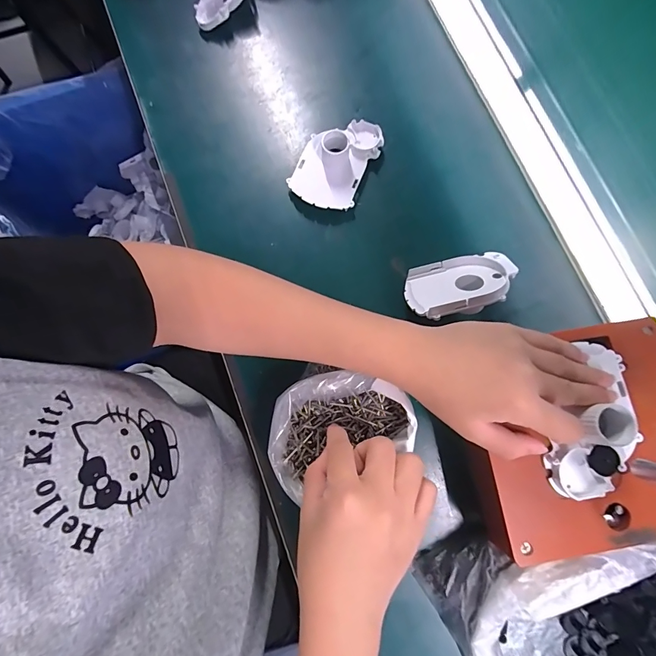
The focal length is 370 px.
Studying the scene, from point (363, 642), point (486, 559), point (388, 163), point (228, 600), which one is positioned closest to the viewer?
point (363, 642)

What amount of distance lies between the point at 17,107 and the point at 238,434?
614mm

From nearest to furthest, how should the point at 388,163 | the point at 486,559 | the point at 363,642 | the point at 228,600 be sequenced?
the point at 363,642 < the point at 228,600 < the point at 486,559 < the point at 388,163

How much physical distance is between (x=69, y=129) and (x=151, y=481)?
64.6 centimetres

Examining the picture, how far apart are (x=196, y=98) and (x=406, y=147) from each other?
0.759 feet

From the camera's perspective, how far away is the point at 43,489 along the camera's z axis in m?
0.181

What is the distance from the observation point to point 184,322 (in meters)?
0.264

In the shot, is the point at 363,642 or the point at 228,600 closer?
the point at 363,642

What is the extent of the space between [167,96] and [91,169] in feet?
1.331

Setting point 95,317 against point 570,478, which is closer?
point 95,317

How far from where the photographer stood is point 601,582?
25.6cm

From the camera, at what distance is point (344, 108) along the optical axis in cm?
38.9

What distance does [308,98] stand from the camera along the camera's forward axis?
39.5 cm

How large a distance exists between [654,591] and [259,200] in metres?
0.479

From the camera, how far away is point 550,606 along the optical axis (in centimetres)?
25.5

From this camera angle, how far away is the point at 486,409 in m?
0.233

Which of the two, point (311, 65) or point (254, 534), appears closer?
point (254, 534)

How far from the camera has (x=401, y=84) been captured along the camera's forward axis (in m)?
0.396

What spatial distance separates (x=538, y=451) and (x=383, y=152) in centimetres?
30.7

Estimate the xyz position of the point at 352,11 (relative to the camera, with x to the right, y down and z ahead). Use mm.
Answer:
(27, -350, 406)

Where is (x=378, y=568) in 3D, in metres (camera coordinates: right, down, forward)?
(0.029, 0.140, 0.213)

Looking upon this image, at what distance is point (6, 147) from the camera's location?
0.607 meters

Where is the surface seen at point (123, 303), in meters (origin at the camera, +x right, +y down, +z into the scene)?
(-0.132, -0.015, 0.236)
